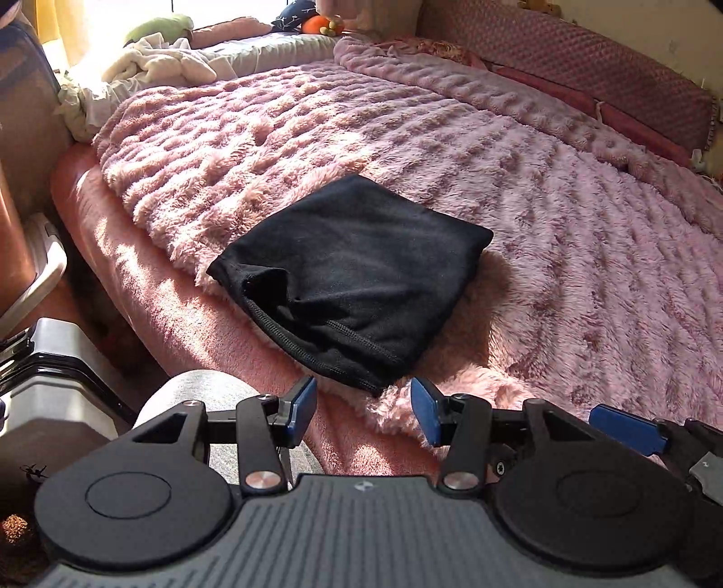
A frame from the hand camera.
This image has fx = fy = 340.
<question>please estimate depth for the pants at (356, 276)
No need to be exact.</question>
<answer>33 centimeters</answer>
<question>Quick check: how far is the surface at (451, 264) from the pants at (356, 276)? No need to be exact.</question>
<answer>10 centimeters</answer>
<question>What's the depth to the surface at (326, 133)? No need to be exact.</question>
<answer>61 centimeters</answer>
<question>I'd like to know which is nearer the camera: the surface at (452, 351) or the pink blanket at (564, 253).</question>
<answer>the surface at (452, 351)</answer>
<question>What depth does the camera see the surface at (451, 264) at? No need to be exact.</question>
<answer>33 centimeters</answer>
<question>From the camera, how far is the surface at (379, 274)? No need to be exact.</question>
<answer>33 centimeters</answer>
